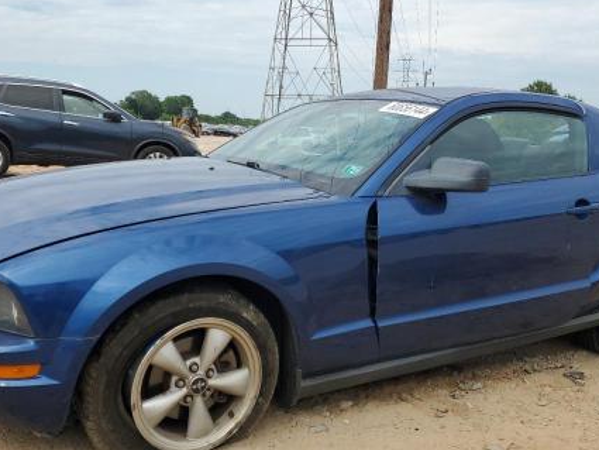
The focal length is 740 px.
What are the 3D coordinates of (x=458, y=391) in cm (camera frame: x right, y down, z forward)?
(81, 84, 374)

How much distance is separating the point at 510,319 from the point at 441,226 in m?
0.70

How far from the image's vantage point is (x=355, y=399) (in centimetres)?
354

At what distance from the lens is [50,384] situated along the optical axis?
260 centimetres

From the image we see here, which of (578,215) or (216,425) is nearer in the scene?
(216,425)

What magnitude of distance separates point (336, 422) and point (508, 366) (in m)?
1.30

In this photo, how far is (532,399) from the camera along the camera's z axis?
370 centimetres

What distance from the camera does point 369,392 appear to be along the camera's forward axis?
3.63m

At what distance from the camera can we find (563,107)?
4045 millimetres

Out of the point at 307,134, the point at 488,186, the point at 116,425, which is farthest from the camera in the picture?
the point at 307,134

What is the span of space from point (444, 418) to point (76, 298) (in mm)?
1797

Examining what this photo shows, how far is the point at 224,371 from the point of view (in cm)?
295

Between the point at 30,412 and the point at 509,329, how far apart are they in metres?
2.25

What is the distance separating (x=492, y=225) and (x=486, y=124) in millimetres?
558

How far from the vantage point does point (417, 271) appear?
3242 millimetres

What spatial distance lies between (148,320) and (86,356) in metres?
0.25

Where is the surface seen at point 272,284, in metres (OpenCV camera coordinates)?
(-0.11, 0.23, 2.91)

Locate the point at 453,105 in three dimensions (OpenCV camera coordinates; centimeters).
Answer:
(75, -58, 361)

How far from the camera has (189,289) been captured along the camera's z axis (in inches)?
111

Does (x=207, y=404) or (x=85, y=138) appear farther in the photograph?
(x=85, y=138)

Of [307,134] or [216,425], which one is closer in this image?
[216,425]

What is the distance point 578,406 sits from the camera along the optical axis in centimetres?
365

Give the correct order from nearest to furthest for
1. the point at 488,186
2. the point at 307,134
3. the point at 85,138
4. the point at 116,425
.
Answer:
1. the point at 116,425
2. the point at 488,186
3. the point at 307,134
4. the point at 85,138
